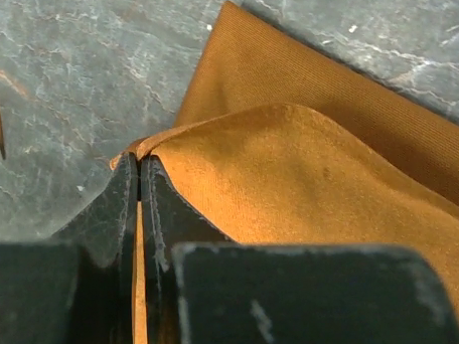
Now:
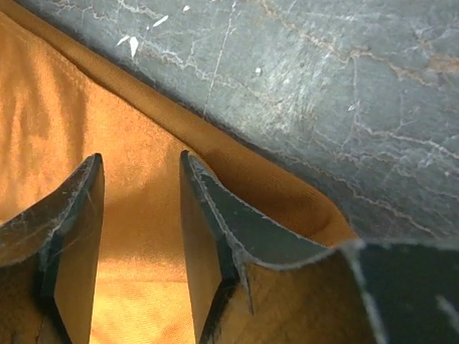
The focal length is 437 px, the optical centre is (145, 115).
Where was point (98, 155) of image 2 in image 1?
moved
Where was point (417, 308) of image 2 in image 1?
on the gripper
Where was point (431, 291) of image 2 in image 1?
on the gripper
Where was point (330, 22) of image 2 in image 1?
out of view
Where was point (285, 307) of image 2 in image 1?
on the gripper
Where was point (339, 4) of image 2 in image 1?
out of view
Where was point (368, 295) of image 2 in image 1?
on the gripper
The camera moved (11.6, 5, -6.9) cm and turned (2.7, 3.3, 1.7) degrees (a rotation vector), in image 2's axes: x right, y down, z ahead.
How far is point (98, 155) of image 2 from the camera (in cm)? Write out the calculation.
Match in image 1: it moved, so can't triangulate
Depth ~ 15.0 cm
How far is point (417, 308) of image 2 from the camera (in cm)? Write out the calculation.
Match in image 1: it moves with the camera, so can't triangulate
Depth ~ 3.1 cm
